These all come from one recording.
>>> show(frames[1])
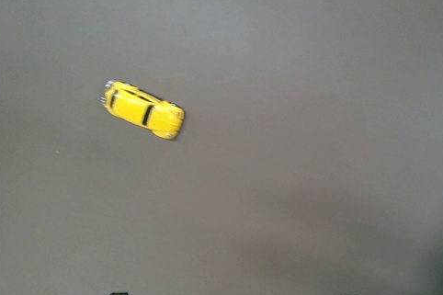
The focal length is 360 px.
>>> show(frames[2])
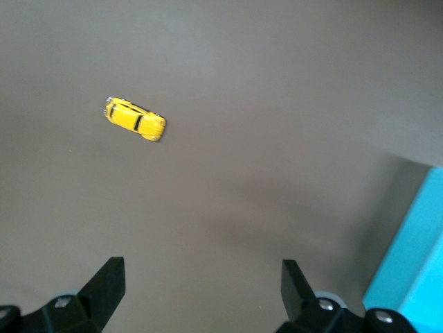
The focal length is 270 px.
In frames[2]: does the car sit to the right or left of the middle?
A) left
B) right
A)
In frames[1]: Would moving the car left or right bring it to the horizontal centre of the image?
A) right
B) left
A)
